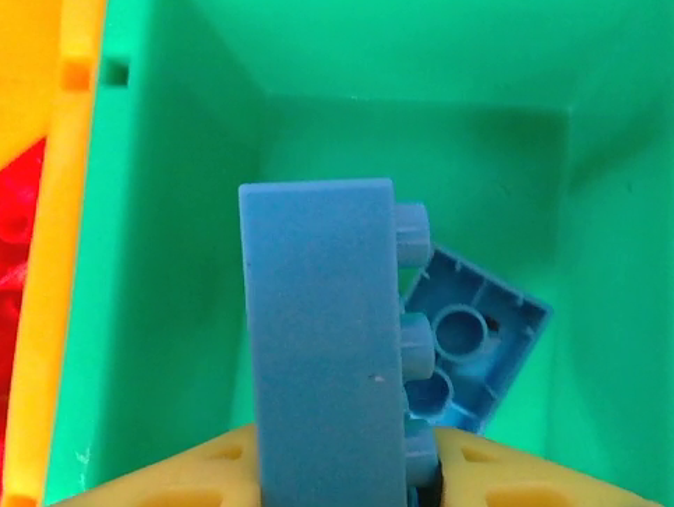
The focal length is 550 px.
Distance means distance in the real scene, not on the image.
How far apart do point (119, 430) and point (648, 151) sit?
0.403 feet

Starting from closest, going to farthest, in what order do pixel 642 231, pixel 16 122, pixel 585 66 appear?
pixel 642 231, pixel 585 66, pixel 16 122

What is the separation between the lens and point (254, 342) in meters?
0.066

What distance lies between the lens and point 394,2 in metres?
0.124

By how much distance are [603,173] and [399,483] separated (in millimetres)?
104

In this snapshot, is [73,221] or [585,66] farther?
[585,66]

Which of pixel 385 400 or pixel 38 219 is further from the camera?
pixel 38 219

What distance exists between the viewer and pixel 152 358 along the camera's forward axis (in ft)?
0.412

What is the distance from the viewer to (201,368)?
0.153 metres

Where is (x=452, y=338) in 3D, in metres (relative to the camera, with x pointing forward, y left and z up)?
(0.137, -0.029, -0.021)

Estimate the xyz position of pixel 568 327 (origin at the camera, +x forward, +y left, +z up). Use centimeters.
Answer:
(15.8, -6.8, -2.2)

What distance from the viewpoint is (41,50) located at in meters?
0.167

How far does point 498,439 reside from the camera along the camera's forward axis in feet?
0.552

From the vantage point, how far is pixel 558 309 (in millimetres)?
166

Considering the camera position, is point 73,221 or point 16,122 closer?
point 73,221

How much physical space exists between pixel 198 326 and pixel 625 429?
10.6cm

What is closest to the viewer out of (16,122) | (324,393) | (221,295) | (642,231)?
(324,393)

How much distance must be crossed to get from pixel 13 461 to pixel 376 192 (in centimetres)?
9.6

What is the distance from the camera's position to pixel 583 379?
0.465 feet

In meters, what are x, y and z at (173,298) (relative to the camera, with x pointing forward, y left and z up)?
(0.133, 0.039, -0.011)

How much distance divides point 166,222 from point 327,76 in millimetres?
72

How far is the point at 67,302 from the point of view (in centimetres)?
11.1

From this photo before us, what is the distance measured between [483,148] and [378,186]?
11.9 centimetres
